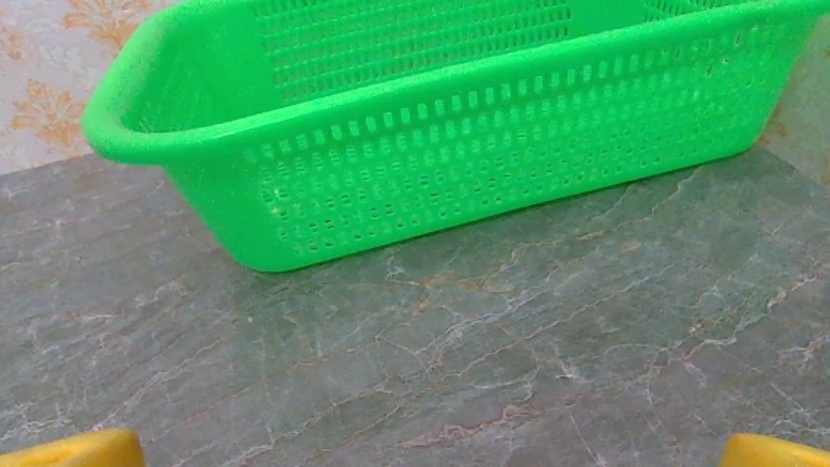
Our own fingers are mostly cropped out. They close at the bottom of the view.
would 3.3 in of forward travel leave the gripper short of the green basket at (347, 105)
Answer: yep
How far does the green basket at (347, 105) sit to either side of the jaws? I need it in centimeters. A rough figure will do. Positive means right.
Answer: -3
